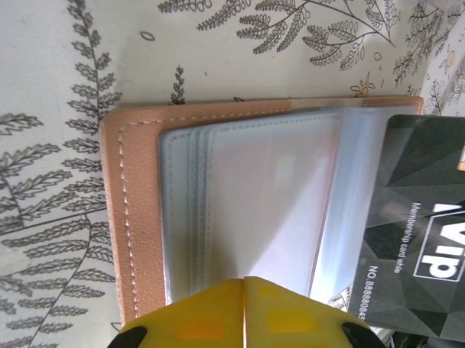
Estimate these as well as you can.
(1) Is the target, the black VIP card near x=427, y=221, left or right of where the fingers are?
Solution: right
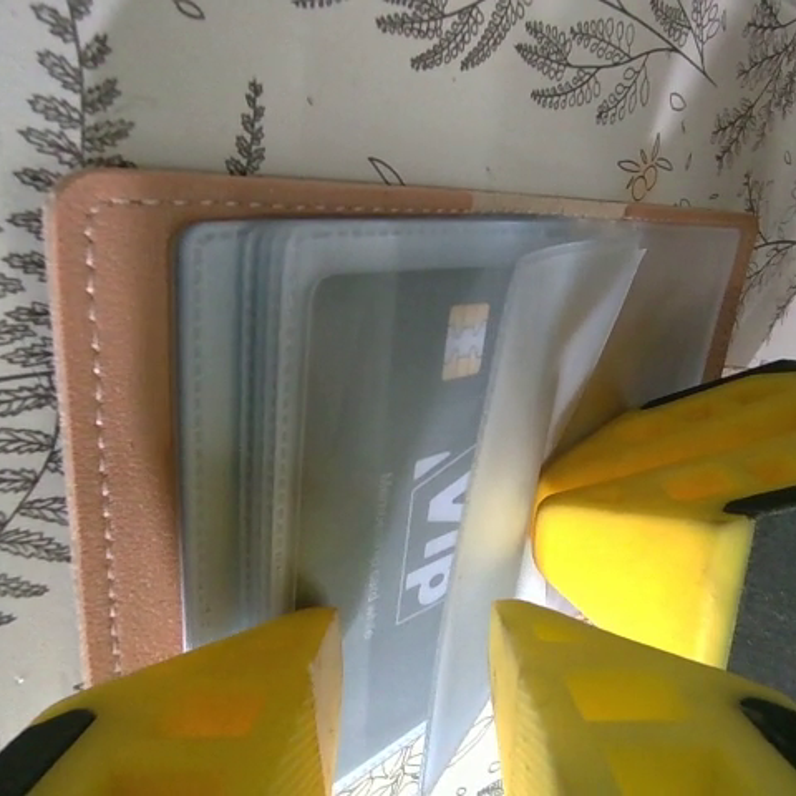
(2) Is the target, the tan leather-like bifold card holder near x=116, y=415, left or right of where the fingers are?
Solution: left
